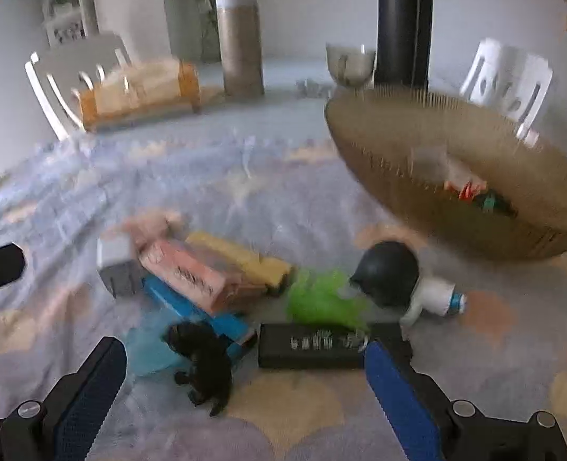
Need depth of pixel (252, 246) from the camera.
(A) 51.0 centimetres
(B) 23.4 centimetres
(B) 23.4 centimetres
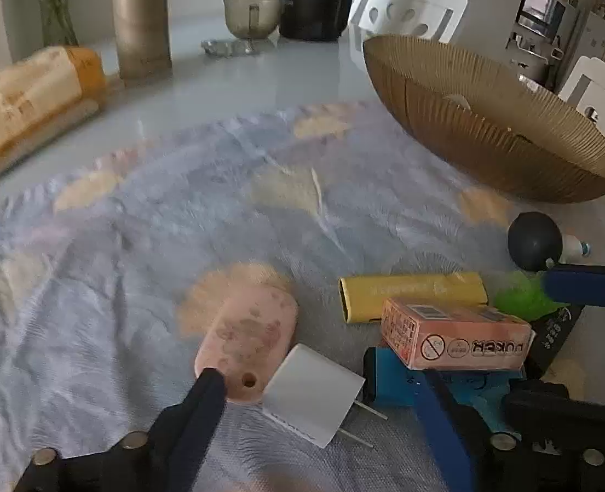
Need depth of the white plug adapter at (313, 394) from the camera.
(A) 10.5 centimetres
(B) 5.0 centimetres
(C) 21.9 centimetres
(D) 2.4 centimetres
(A) 10.5 centimetres
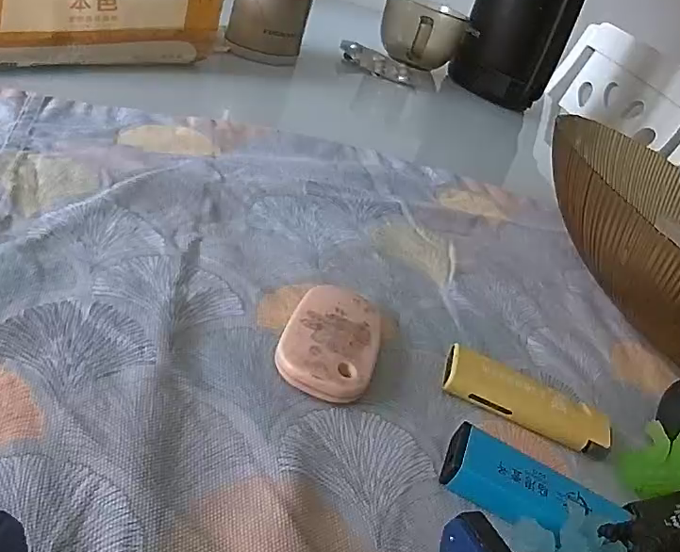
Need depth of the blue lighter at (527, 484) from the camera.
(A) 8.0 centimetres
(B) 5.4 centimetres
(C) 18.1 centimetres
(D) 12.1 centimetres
(C) 18.1 centimetres
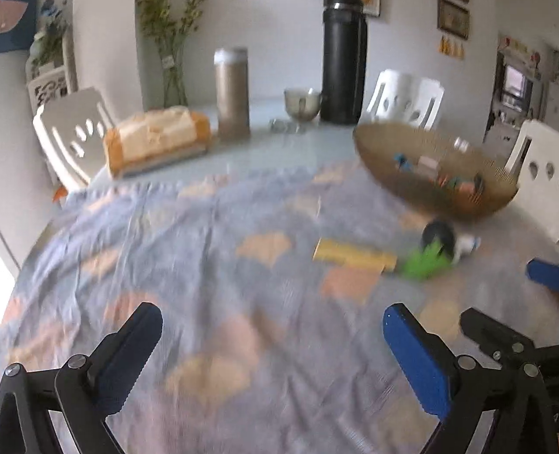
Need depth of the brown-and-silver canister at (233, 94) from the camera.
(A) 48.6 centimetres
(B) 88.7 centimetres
(A) 48.6 centimetres
